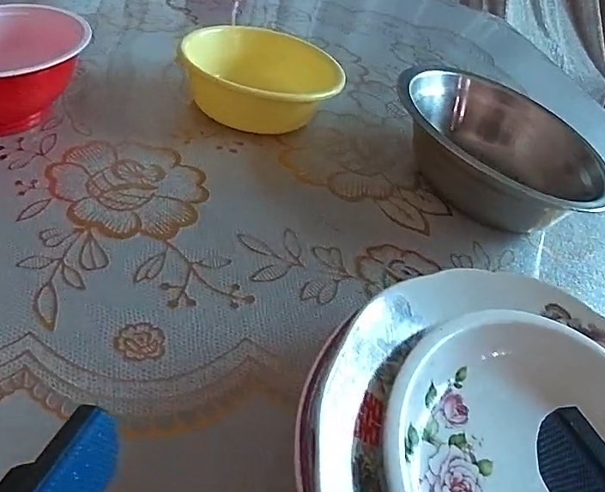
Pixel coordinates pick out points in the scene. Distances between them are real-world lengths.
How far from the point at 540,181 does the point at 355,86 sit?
17.7 centimetres

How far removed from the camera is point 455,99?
1.254ft

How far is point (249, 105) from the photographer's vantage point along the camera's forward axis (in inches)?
12.30

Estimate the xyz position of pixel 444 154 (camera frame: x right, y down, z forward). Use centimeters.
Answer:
(8.5, -5.5, 30.9)

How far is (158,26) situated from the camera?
44.0 centimetres

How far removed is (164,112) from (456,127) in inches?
8.45

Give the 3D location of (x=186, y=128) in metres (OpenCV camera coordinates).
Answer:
(-0.075, -0.076, 0.329)

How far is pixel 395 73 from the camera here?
494 millimetres

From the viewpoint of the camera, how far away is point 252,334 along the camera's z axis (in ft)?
0.740

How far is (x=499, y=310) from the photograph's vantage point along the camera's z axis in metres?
0.217

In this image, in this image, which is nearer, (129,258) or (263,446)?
(263,446)

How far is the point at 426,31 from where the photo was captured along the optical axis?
642mm

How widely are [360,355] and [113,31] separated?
0.376m

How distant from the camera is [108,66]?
0.367 meters

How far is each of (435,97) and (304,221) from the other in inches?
6.31

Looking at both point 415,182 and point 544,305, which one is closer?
point 544,305

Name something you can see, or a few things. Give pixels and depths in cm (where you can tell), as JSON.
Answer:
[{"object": "lace-pattern cloth", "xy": [74, 259]}, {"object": "steel bowl", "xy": [507, 148], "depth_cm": 38.9}, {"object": "larger patterned plate", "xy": [357, 431], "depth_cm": 16.0}, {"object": "red bowl", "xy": [3, 66]}, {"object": "yellow bowl", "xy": [260, 77]}]

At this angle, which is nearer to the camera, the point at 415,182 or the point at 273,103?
the point at 273,103
